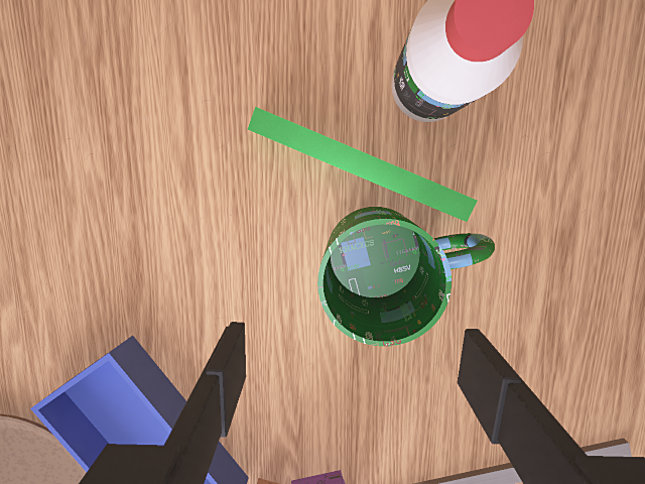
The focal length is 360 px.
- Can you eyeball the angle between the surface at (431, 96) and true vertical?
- about 1°
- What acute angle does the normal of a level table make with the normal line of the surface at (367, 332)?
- about 90°
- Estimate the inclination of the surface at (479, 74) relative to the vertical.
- about 32°
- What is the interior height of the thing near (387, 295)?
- about 7.3 cm
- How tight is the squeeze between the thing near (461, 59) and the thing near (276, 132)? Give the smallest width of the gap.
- about 3.5 cm
